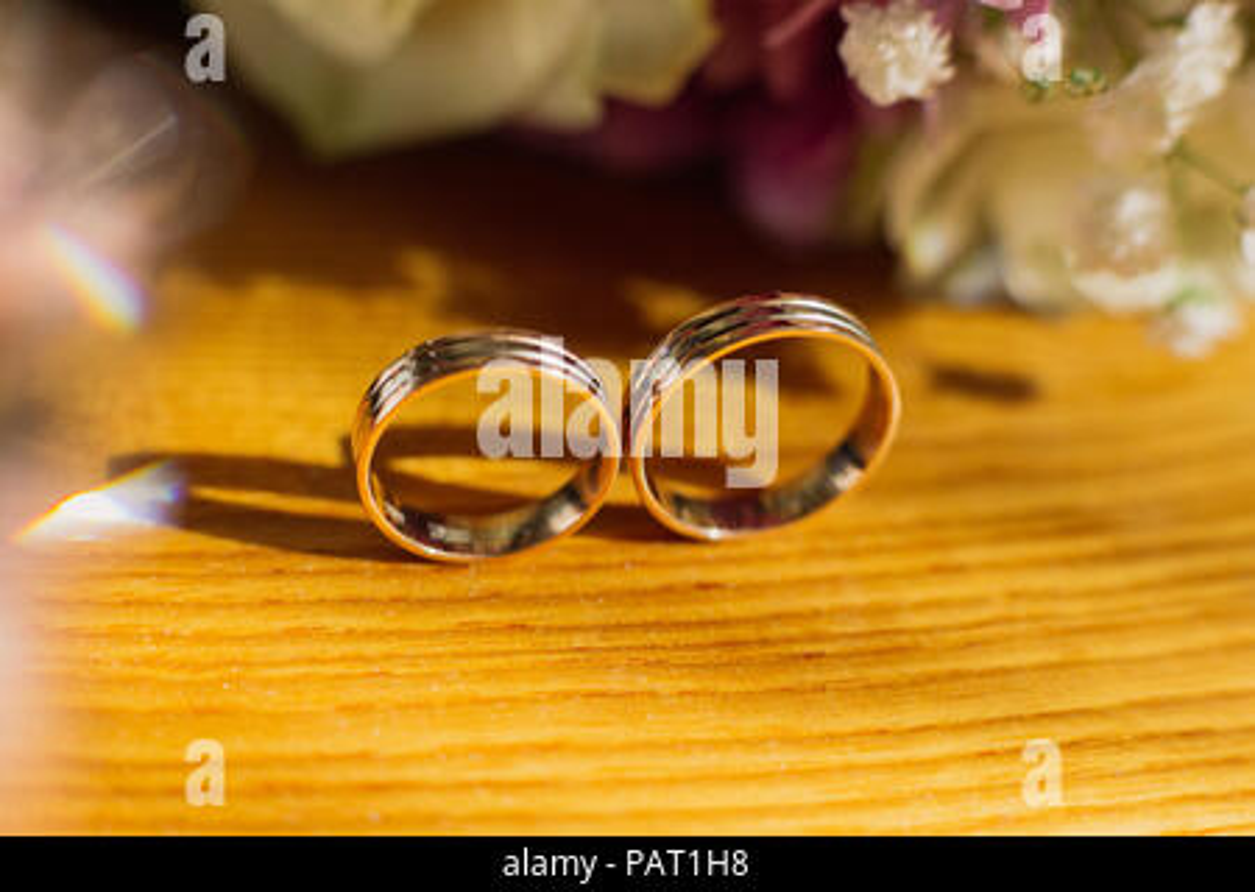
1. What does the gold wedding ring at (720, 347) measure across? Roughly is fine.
2cm.
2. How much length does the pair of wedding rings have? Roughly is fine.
4cm.
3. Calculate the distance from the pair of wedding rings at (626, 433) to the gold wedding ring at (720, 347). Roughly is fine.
1cm.
